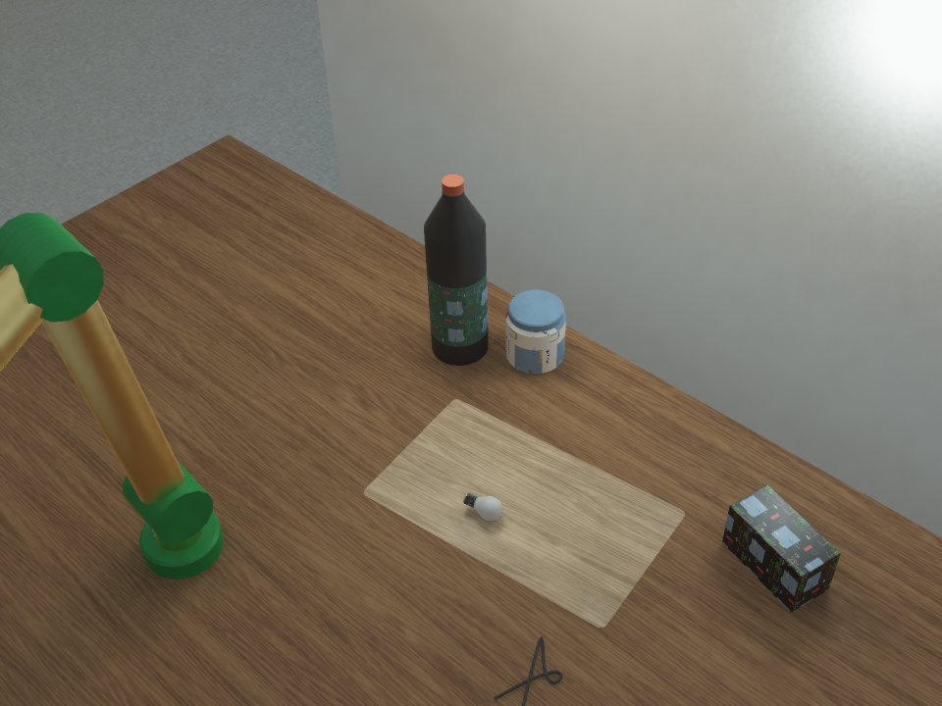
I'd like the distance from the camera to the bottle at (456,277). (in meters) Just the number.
1.62
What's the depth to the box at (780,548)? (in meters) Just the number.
1.38
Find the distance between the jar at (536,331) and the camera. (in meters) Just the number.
1.66
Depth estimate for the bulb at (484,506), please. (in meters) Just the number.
1.50
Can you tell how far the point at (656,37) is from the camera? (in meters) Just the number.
1.72
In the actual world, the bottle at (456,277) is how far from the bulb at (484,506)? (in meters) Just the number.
0.33
